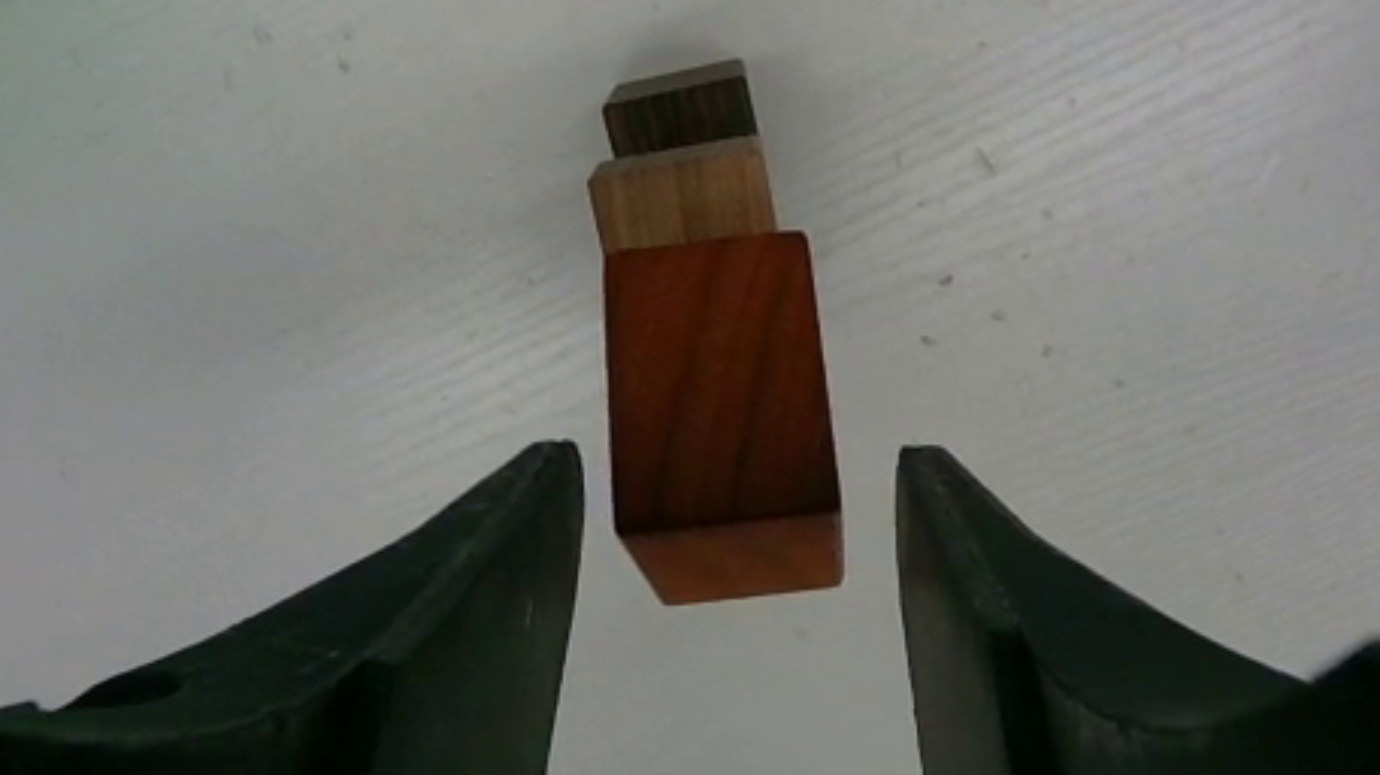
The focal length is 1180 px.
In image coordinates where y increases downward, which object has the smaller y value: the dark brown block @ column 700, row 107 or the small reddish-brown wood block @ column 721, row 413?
the dark brown block
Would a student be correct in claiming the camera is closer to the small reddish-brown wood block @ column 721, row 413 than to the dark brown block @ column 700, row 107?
yes
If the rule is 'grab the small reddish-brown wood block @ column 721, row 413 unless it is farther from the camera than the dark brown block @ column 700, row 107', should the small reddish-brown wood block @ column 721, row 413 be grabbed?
yes
